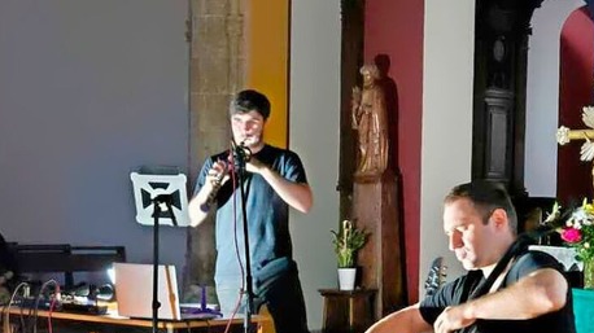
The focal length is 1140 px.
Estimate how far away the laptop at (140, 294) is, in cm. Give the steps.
Opposite edges: (114, 291), (178, 291)
True span ~ 24.6 cm
Span in pixels = 178 - 114 = 64 px
Depth = focal length * true span / span in pixels = 1140 * 24.6 / 64 = 438.2 cm
